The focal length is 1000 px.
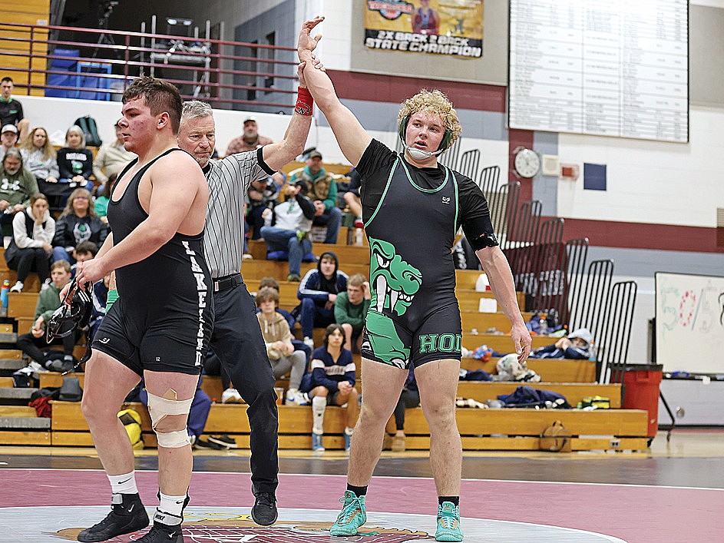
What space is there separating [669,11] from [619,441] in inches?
340

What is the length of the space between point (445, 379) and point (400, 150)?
1127 centimetres

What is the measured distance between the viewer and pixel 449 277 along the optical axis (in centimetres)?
411

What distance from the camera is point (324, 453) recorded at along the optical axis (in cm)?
874

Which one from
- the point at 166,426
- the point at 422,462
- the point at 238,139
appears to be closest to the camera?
the point at 166,426

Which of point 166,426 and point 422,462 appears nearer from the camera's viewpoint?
point 166,426

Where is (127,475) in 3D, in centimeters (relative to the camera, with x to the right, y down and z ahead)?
(-86, 75, 366)

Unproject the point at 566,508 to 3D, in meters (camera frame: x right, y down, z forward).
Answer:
(1.08, 1.25, 5.26)

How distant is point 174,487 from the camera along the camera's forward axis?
3379 mm

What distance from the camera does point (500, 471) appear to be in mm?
7523

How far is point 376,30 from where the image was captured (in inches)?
582

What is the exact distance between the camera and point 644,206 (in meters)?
15.8

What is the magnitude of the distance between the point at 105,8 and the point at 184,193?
16.9 m

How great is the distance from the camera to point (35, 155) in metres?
11.8

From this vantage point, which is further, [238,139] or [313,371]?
[238,139]

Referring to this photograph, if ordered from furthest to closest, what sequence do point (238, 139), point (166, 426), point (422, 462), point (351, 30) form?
point (351, 30) → point (238, 139) → point (422, 462) → point (166, 426)

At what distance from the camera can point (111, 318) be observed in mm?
3628

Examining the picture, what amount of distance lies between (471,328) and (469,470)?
421 cm

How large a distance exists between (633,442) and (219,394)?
4418mm

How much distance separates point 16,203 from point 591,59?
30.4ft

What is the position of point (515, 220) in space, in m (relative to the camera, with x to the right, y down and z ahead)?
(2.23, -0.74, 14.48)

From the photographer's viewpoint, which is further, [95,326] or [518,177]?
[518,177]

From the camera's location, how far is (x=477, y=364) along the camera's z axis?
428 inches
